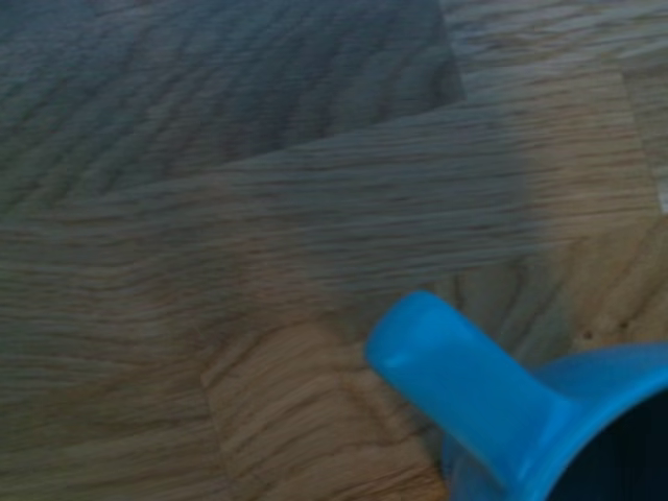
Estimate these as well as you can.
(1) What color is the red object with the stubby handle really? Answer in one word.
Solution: Blue
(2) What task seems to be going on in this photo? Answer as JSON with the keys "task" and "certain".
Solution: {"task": "possibly approaching or picking up a container with a handle", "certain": false}
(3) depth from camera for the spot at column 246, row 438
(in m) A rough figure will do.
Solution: Around 0.19m.
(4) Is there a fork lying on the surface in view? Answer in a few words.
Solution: No, there is no fork.
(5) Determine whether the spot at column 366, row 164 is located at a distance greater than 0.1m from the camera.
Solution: Yes.
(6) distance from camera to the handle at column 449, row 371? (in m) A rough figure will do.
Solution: Around 0.10m.
